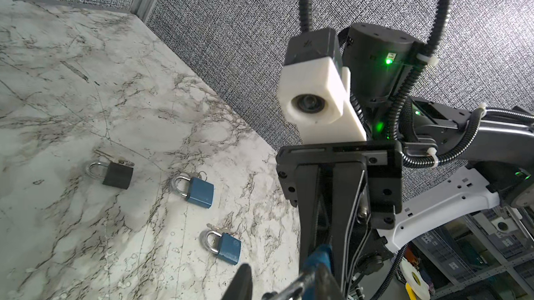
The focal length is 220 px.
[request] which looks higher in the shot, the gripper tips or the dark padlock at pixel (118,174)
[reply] the dark padlock at pixel (118,174)
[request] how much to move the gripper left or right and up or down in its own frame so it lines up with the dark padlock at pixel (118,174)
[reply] 21.8 cm to the left, then 7.6 cm down
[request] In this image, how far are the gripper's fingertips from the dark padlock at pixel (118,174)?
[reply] about 30.3 cm
